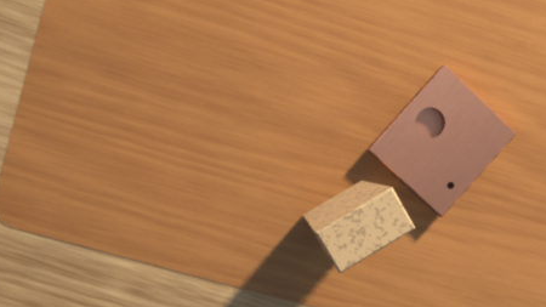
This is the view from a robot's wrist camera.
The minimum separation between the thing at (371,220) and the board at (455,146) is 15 mm.
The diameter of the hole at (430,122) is 17 mm.
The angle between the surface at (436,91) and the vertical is 90°.
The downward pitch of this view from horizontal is 89°.
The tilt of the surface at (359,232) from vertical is 90°.
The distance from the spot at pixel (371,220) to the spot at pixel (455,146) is 101 mm.
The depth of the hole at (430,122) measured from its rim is 5 mm.
